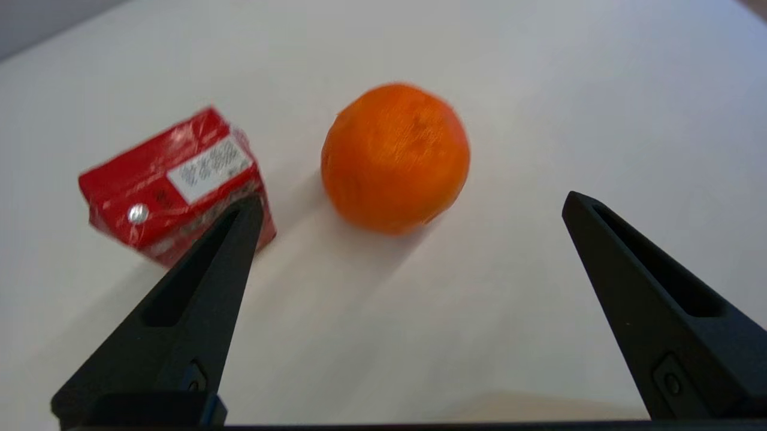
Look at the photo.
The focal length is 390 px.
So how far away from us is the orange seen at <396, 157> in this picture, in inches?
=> 6.7 in.
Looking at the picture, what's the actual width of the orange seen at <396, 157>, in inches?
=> 3.0 in.
